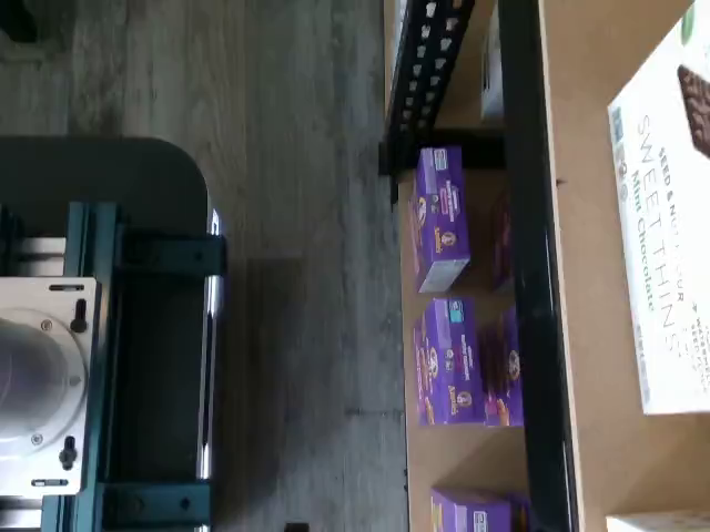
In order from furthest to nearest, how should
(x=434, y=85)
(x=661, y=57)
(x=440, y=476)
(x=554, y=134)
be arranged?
1. (x=440, y=476)
2. (x=434, y=85)
3. (x=554, y=134)
4. (x=661, y=57)

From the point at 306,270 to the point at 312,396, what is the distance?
194mm

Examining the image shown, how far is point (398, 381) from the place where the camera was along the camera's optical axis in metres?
1.015

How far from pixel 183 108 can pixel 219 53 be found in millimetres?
114

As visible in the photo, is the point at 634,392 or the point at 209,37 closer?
the point at 634,392

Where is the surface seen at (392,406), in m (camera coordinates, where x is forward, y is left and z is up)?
(1.005, -0.042, -0.193)

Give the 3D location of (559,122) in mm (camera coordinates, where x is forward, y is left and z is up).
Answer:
(318, -92, 74)

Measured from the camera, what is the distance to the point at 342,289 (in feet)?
3.424

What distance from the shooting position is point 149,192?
71.1 cm

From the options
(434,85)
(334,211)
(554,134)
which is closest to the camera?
(554,134)

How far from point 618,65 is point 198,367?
0.495 meters

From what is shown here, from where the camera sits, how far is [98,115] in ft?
3.594

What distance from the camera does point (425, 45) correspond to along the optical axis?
72.5 centimetres

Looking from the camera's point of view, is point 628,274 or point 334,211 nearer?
point 628,274

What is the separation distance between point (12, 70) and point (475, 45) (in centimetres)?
75.5

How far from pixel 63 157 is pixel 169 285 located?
0.593 feet

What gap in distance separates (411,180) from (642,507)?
0.773m

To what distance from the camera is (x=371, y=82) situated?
1133 millimetres

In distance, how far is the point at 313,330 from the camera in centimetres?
102.6

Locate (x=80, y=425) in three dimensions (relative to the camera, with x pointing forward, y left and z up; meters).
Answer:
(0.585, 0.247, -0.127)

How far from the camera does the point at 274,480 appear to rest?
3.182 ft

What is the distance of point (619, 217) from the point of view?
1.012 feet

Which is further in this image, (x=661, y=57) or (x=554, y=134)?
(x=554, y=134)
